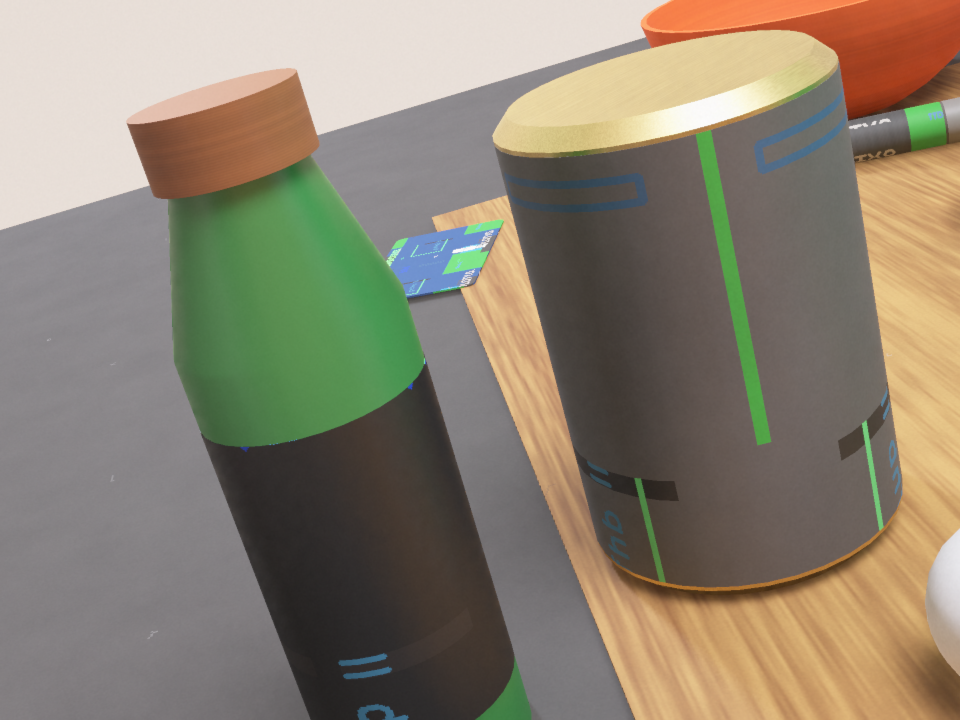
depth of the bottle seen at (322, 416)	21.4 cm.
distance between the card seen at (443, 258) and the spot at (284, 189)	35.6 cm.
lens-to-card seen at (443, 258) distance	56.5 cm.
the can seen at (709, 307) distance from lens	24.9 cm.
estimated 3D distance, the bottle seen at (322, 416) to the can seen at (709, 307)	8.2 cm.
distance from the spot at (442, 215) to the spot at (927, 401)	33.9 cm.
